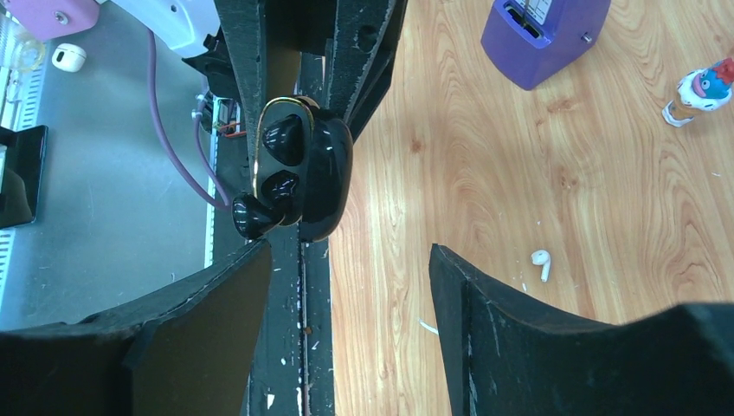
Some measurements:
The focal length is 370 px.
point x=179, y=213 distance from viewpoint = 50.4 centimeters
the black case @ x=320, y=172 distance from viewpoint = 13.2 centimeters
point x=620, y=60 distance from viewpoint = 41.9 centimeters
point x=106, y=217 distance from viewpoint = 53.1 centimeters
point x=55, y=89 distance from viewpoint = 62.4 centimeters
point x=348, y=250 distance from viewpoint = 43.9 centimeters
